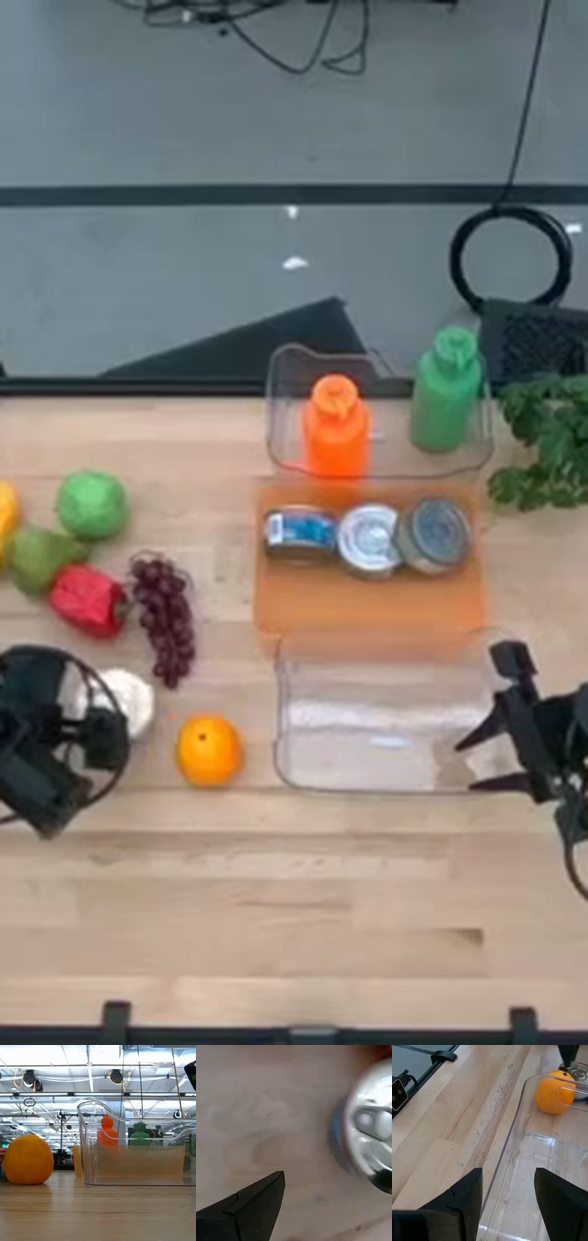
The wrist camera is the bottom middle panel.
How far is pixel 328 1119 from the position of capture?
0.484ft

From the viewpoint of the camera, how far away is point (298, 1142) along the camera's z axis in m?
0.143

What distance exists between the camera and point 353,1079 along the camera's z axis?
0.151 metres

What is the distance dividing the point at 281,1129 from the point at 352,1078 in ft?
0.255

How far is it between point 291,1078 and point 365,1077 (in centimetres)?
5.9

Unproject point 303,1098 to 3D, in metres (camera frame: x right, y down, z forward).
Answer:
(0.009, -0.037, 0.145)

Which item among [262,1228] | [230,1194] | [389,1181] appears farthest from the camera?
[230,1194]

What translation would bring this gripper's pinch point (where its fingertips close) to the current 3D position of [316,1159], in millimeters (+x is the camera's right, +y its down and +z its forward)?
(-9, -7, 39)

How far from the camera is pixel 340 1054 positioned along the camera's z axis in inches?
5.91

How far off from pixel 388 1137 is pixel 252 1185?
87 mm

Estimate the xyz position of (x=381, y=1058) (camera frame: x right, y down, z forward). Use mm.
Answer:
(82, -80, 156)

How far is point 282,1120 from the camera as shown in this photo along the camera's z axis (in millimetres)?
142

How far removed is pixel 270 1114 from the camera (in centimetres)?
14.1

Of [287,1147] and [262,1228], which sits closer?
[262,1228]

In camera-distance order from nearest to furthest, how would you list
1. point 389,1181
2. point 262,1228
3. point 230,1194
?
1. point 262,1228
2. point 389,1181
3. point 230,1194

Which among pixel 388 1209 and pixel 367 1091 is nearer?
pixel 367 1091

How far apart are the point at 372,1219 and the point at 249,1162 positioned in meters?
0.119

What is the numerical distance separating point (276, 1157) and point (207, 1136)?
5.0 centimetres

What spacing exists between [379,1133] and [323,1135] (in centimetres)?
4.9

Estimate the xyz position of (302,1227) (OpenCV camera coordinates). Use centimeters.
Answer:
(0.7, 6.8, 14.2)

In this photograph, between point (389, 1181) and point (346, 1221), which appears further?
point (346, 1221)

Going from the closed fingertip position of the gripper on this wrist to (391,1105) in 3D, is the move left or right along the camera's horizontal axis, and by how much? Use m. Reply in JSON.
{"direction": "right", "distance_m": 0.038}

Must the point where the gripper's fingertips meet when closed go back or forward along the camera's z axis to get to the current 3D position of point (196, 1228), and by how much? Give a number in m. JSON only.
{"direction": "back", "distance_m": 0.059}

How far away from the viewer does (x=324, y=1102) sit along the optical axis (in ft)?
0.483

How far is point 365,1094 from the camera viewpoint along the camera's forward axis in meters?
0.109

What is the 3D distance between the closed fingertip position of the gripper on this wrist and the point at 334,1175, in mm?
42

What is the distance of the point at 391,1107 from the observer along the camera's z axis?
11.0 centimetres
